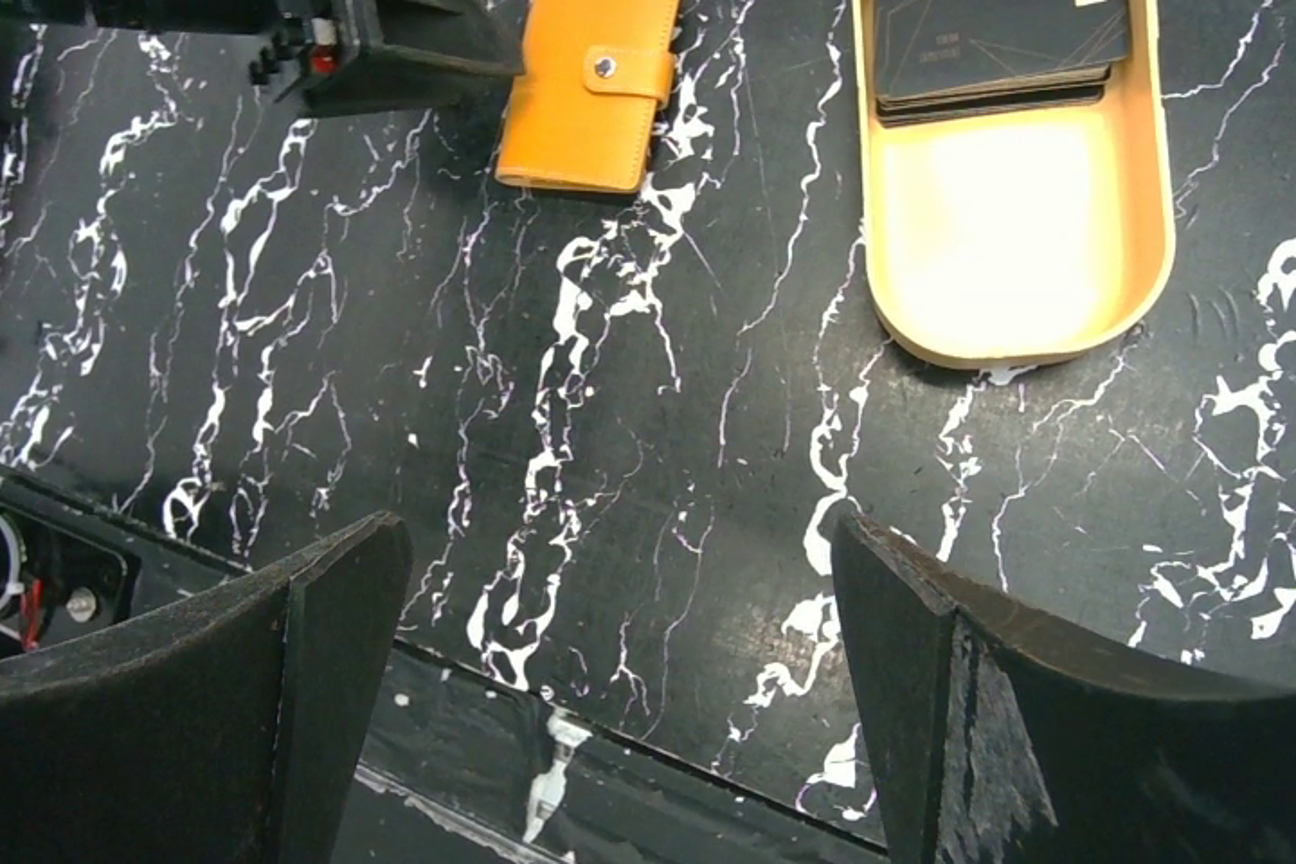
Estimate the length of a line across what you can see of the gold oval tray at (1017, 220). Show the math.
True size ≈ 10.9 cm
Opposite edges: (862, 187), (1167, 171)
Size in the image = √((1167 - 862)² + (187 - 171)²) = 305 px
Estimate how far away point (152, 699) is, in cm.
7.2
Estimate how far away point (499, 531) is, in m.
0.38
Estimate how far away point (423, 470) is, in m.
0.39
